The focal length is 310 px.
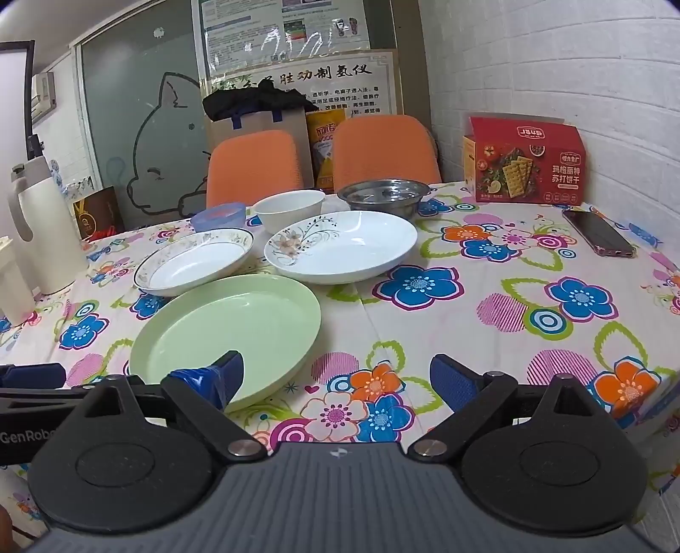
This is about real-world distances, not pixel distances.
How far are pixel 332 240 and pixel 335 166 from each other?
0.70 m

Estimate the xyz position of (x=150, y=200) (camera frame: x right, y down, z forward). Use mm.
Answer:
(-1111, -455, 1582)

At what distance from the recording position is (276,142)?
1004 millimetres

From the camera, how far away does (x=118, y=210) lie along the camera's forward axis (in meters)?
1.53

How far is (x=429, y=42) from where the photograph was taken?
1113mm

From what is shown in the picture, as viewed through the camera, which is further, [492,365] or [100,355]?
[100,355]

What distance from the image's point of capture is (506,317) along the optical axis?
0.26 meters

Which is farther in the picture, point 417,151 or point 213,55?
point 213,55

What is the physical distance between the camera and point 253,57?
121.8 centimetres

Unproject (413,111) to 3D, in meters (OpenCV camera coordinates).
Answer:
(0.360, -0.821, 1.381)

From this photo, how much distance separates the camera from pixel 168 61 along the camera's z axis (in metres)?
1.20

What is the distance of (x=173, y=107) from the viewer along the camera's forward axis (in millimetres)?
1337

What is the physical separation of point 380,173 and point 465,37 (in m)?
0.60

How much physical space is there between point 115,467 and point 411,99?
5.366ft

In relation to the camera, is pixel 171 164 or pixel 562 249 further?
pixel 171 164

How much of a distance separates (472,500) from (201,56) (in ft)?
5.79

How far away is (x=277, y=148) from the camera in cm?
100.6
